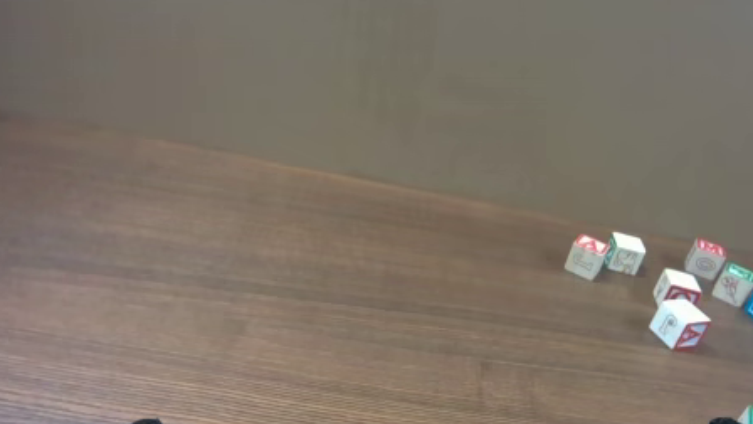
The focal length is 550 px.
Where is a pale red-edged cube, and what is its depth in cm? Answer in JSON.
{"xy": [676, 286], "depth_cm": 49.5}
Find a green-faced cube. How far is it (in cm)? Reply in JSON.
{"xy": [735, 285], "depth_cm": 54.1}
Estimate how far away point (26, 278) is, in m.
0.357
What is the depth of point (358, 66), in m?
0.560
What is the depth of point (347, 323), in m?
0.390
